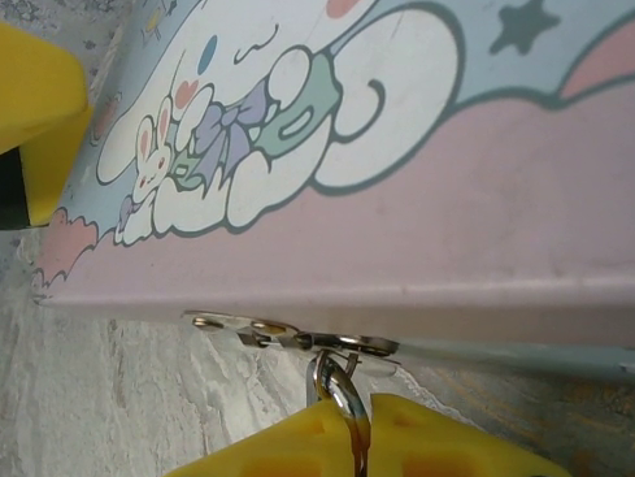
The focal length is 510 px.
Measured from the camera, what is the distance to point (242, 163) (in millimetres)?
69

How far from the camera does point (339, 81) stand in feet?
0.192

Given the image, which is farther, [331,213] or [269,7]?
[269,7]

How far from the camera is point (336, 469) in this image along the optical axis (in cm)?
6.7

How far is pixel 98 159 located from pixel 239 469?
0.086 meters

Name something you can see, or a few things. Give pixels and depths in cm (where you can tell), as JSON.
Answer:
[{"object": "thin silvery metal shackle", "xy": [338, 390], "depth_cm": 8.9}, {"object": "small silvery metal latch", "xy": [290, 335]}]

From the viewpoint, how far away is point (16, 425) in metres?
0.362

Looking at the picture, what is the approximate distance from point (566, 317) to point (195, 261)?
0.049 meters

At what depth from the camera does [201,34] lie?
9.8cm

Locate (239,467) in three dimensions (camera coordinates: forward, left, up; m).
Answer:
(0.070, 0.010, -0.031)

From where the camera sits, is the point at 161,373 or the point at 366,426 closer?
the point at 366,426

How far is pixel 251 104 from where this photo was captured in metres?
0.073

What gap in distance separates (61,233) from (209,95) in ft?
0.218

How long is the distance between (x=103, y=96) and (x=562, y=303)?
140 mm

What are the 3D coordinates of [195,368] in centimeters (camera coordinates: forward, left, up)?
(21.0, 4.9, -5.2)

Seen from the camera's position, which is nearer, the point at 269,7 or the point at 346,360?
the point at 269,7

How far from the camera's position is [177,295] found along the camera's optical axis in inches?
2.82

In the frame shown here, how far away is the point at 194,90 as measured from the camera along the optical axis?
0.301ft
